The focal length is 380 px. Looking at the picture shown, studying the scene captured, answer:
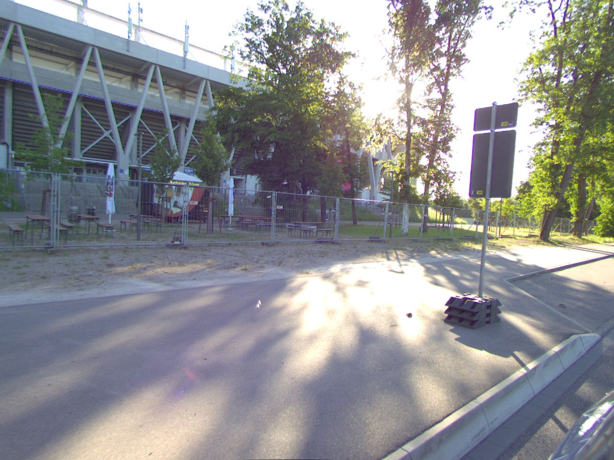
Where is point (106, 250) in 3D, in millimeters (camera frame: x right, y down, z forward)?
(-5445, 552, 10113)

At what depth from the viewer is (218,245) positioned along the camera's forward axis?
42.1 ft

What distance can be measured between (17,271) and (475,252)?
1530 centimetres

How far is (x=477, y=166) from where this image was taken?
561 cm

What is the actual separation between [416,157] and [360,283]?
82.6ft

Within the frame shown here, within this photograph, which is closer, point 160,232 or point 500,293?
point 500,293

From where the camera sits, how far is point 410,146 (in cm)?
2715

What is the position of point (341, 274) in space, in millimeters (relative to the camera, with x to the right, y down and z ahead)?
(779, 975, 8742)

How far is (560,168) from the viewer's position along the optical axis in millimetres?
28857

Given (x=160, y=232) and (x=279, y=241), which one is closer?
(x=279, y=241)

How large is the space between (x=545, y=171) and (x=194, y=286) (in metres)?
30.3

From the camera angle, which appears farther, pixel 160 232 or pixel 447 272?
pixel 160 232

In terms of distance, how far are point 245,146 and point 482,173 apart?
24.5 meters

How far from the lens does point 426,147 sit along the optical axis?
103ft

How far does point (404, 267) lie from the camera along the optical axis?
1051 centimetres

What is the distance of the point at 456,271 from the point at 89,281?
8707 mm

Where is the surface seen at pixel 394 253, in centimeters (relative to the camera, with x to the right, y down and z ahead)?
(306, 79, 1354)

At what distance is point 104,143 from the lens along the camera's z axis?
207ft

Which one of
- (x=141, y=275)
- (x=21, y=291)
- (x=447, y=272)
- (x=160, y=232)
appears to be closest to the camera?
(x=21, y=291)

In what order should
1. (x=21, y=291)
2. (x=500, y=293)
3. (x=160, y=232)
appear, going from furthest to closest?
(x=160, y=232) > (x=500, y=293) > (x=21, y=291)

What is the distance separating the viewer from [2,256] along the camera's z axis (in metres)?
8.32

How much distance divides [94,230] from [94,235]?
9.37 ft

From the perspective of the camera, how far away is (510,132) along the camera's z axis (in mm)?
5310
